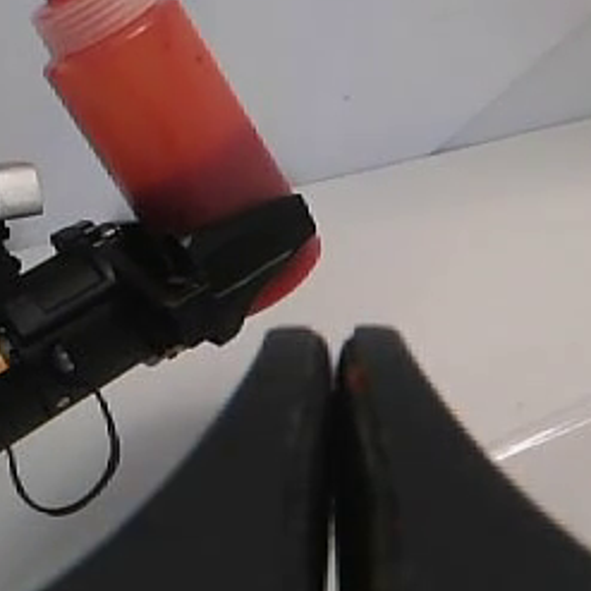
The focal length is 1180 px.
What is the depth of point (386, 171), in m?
0.942
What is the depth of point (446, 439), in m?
0.092
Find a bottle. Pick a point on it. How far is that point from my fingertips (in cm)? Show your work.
Where the fingertips would meet: at (331, 471), depth: about 12.0 cm
Bottle: at (161, 111), depth: about 45.5 cm
Forward = object depth - fingertip depth = 45.5 - 12.0 = 33.5 cm
Right of the fingertips: about -6.1 cm
Down from the fingertips: about -4.5 cm
Distance = sqrt(forward^2 + right^2 + down^2) = sqrt(33.5^2 + (-6.1)^2 + (-4.5)^2) = 34.3 cm
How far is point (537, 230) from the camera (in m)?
0.716
